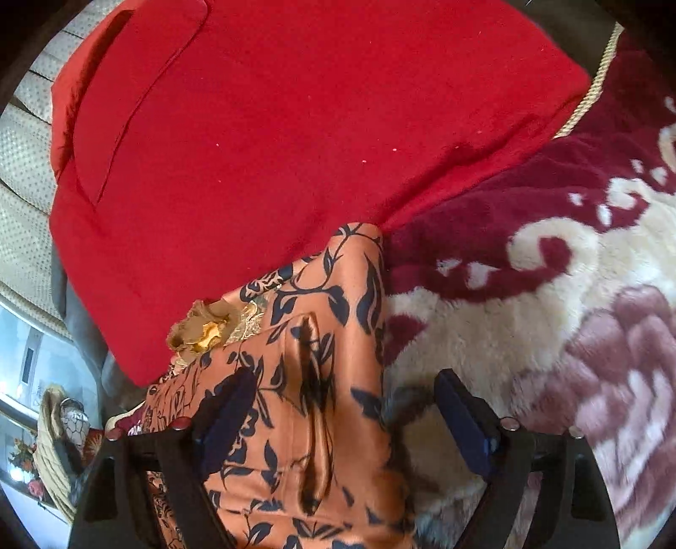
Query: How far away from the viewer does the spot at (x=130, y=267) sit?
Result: 231 millimetres
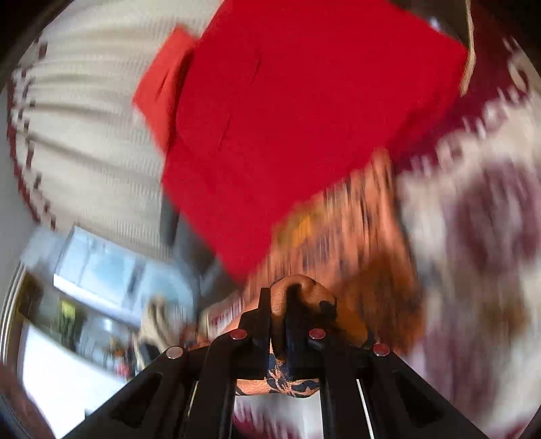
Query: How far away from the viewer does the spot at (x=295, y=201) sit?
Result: 455 millimetres
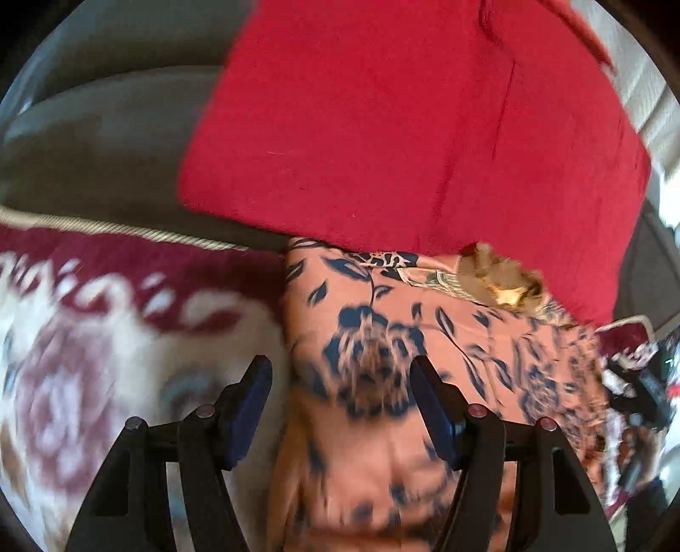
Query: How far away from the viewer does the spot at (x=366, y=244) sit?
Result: 241 millimetres
